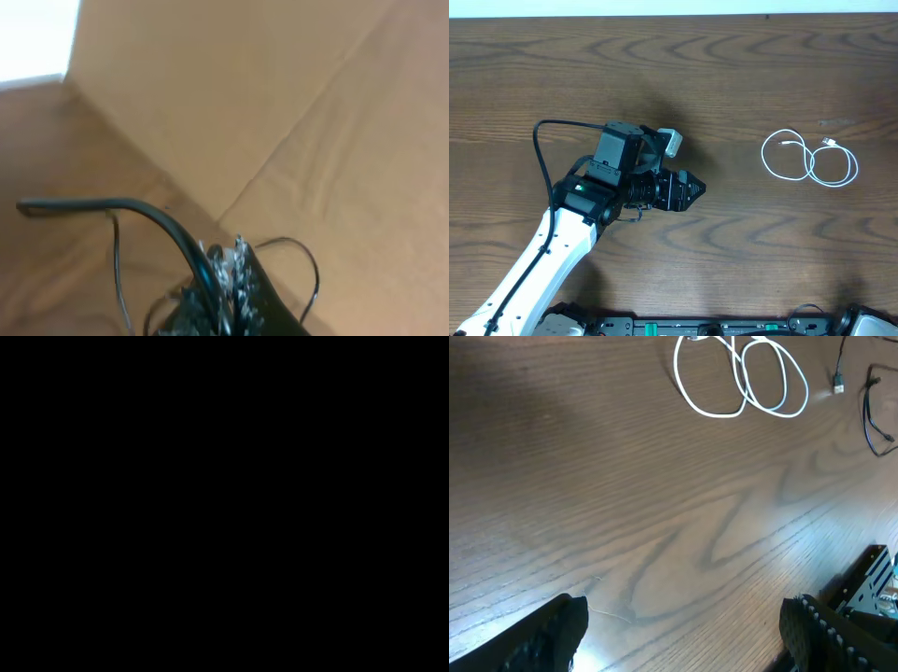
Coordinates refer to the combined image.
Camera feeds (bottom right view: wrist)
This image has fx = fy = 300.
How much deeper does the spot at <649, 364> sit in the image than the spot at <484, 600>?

8.5 cm

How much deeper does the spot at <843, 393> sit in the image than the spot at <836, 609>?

9.8 cm

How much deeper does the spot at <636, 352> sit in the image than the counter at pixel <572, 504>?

4.1 cm

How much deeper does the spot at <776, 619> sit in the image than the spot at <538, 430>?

13.9 cm

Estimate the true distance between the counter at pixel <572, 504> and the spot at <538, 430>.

5.9 cm

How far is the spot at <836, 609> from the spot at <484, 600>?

41.2 cm

